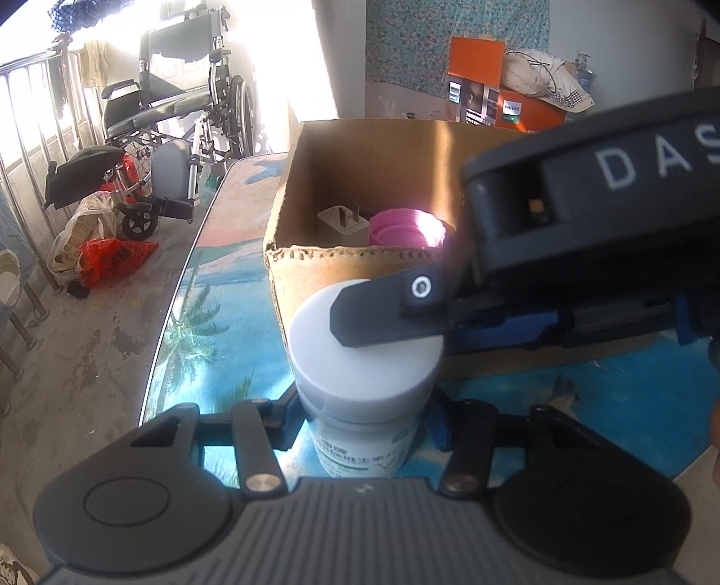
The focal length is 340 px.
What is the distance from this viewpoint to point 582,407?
0.677 ft

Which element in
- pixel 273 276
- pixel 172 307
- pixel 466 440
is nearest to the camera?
pixel 466 440

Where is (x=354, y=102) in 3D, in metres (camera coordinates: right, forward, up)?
(-0.036, 1.186, 0.832)

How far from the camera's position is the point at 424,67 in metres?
1.61

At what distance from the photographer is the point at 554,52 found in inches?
60.86

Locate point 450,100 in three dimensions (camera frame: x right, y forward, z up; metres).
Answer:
(0.450, 1.458, 1.072)

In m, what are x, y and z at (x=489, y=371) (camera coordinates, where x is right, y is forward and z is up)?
(0.088, 0.220, -0.044)

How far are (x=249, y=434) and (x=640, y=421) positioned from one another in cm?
28.4

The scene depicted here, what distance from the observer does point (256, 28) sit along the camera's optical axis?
87.5 cm

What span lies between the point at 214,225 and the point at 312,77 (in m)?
0.87

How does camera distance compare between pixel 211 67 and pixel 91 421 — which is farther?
pixel 211 67

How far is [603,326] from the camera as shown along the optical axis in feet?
0.32

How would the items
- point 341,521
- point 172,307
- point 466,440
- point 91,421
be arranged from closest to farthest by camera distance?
point 341,521, point 466,440, point 172,307, point 91,421

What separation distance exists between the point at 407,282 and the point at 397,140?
0.28 meters

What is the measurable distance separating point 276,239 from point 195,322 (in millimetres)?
163

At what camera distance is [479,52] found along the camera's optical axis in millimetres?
1115

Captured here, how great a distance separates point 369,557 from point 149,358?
986 millimetres

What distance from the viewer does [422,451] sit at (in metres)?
0.19

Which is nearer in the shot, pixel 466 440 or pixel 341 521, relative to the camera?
pixel 341 521

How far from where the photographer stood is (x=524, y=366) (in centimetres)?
22.2

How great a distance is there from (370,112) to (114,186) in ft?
4.23

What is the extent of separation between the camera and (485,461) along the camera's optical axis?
6.7cm

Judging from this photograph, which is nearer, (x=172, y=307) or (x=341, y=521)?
(x=341, y=521)
